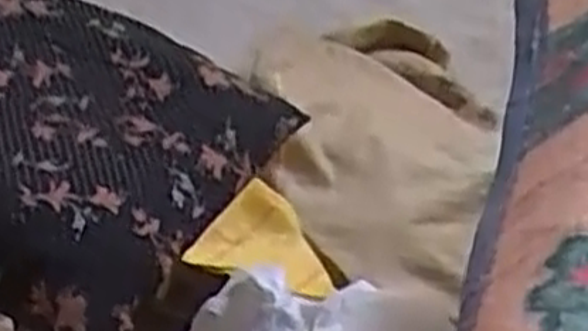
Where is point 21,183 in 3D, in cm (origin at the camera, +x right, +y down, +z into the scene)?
(-19.2, 1.2, 72.4)

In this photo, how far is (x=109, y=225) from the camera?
712mm

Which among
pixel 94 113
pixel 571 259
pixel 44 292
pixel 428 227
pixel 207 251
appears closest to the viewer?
pixel 571 259

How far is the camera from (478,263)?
586 millimetres

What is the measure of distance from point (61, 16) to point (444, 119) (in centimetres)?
51.5

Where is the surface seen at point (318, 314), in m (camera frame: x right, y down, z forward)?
(0.019, 0.119, 0.821)

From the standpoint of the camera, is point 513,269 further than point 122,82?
No

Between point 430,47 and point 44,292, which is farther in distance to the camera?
point 430,47

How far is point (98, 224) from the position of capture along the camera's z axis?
2.334ft

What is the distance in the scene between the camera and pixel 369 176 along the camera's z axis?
3.725 feet

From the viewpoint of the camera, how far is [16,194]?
71.3cm

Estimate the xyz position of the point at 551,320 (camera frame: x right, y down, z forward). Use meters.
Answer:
(0.117, 0.070, 0.476)

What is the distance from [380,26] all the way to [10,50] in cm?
70.1

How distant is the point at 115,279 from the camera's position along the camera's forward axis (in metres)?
0.69

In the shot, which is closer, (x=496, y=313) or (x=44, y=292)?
(x=496, y=313)

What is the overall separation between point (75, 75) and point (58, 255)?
20.5 cm

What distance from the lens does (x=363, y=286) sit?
3.088ft

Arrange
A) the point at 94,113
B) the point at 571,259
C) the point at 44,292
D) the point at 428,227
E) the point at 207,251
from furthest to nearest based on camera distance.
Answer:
the point at 428,227 > the point at 207,251 > the point at 94,113 > the point at 44,292 > the point at 571,259

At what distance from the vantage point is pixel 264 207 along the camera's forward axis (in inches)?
42.16

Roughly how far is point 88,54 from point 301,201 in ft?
1.14

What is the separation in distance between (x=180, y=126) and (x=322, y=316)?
18.7 cm

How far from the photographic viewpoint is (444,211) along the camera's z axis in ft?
3.82

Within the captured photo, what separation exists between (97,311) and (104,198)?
0.273ft
